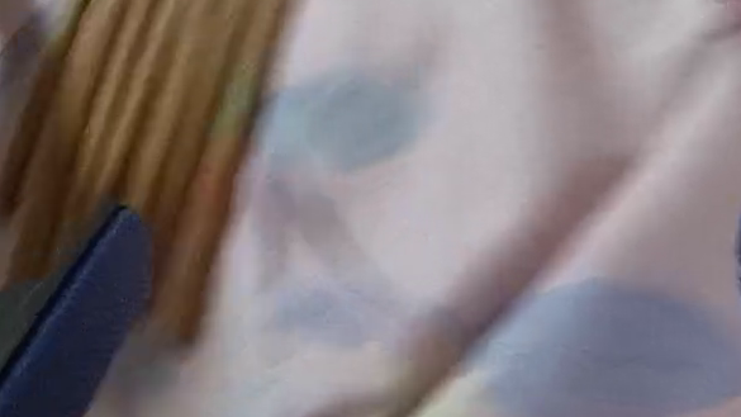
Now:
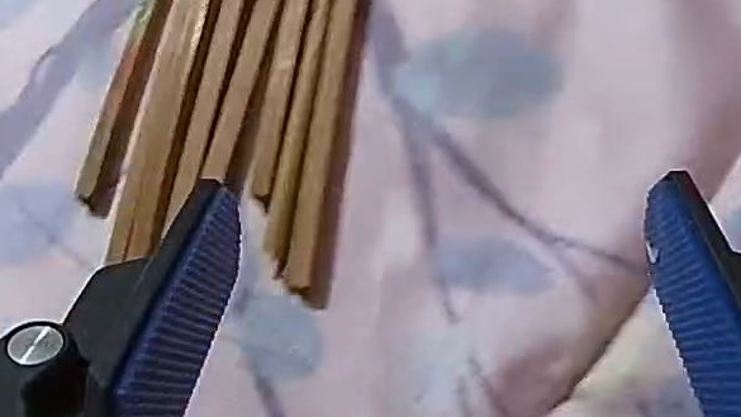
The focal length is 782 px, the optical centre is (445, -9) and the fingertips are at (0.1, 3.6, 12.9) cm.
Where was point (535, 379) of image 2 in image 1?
out of view
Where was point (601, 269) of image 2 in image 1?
[423, 330]
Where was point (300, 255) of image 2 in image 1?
[166, 285]
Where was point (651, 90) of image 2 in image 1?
[510, 145]
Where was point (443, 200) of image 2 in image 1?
[280, 249]
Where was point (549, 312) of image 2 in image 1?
[360, 367]
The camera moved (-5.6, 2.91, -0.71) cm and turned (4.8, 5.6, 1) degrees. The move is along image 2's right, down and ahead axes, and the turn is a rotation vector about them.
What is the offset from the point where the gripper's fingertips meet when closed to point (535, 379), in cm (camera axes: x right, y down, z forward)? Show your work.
In image 1: out of view, so can't triangulate
Depth ~ 15.7 cm
Right of the camera ~ 2.0 cm
Down from the camera ~ 8.6 cm
From the fingertips = (right, down, depth) - fingertips = (2.0, 8.6, 15.7) - (0.1, 3.6, 12.9) = (1.9, 5.0, 2.8) cm
Between the fingers? no
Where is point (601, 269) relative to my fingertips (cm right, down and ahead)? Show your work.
In image 1: (423, 330)
Lens distortion: large, but it mostly cancels out here
Without the rotation = (423, 330) rotated by (-4.8, -5.6, -1) degrees = (350, 415)
Disparity in x = 350 - 601 = -251 px
Pixels from centre = 350 - 445 = -95 px
Depth = (focal length * move right - pixels from centre * move ahead) / disparity = (782 * (-5.6) - (-95) * (-0.71)) / (-251) = (-4379.2 - 67.45) / (-251) = -4446.65 / (-251) = 17.7 cm
Right of the camera ~ 3.7 cm
Down from the camera ~ 6.7 cm
From the fingertips = (right, down, depth) - fingertips = (3.7, 6.7, 17.7) - (0.1, 3.6, 12.9) = (3.6, 3.1, 4.8) cm
Between the fingers? no
